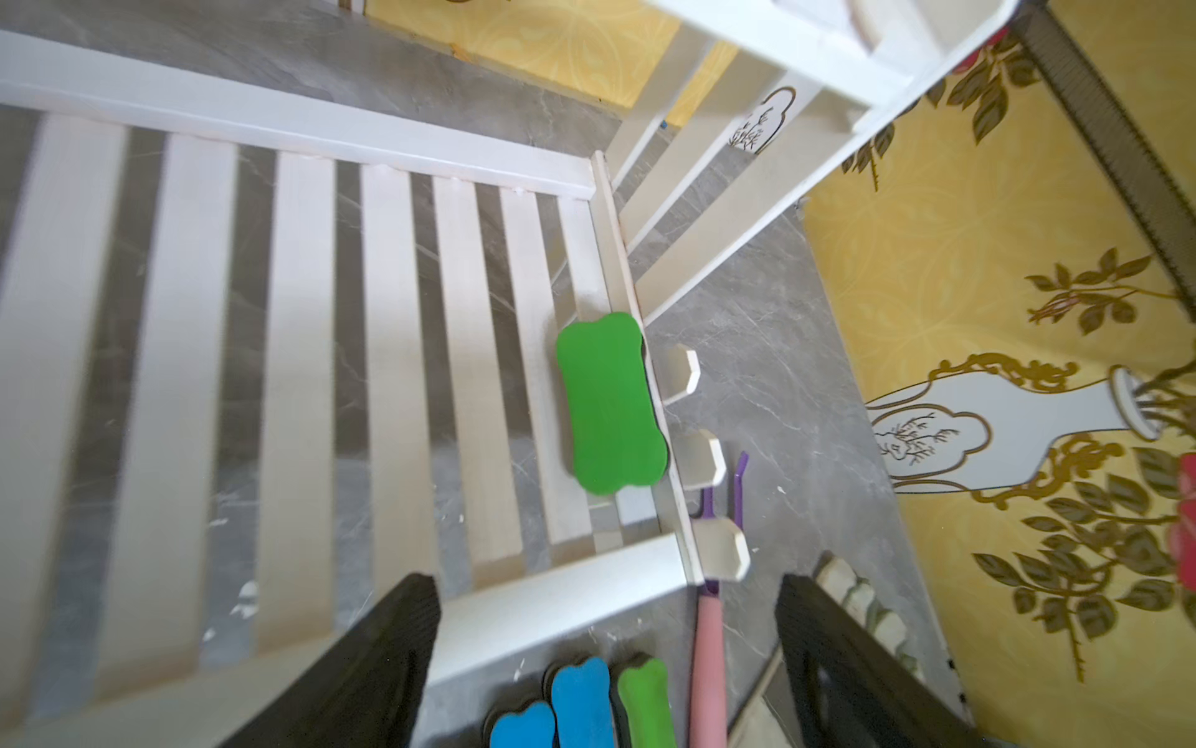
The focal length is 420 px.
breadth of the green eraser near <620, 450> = 1.4 inches
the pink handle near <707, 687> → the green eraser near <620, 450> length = 9.1 inches
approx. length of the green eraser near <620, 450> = 2.7 inches
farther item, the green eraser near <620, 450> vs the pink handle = the pink handle
